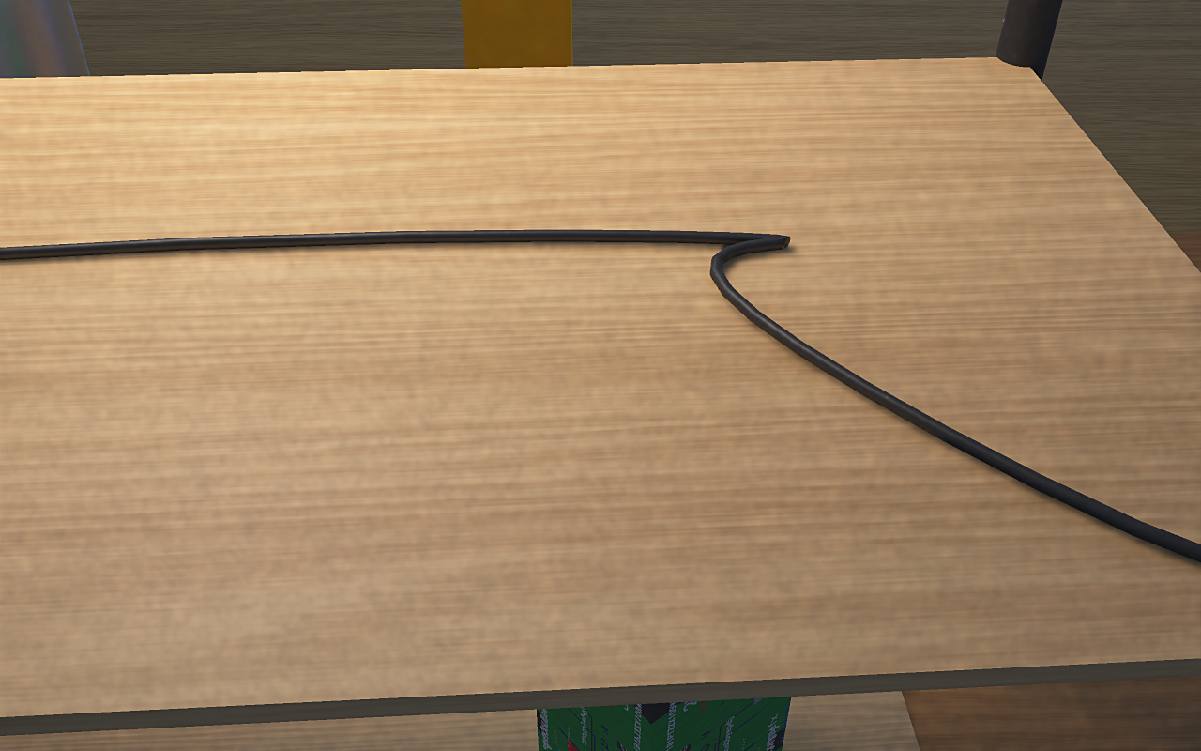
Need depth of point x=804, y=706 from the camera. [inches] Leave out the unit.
21.2

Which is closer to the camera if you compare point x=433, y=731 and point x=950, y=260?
point x=950, y=260

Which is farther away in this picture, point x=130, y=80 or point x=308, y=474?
point x=130, y=80

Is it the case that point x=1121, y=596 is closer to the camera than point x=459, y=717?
yes

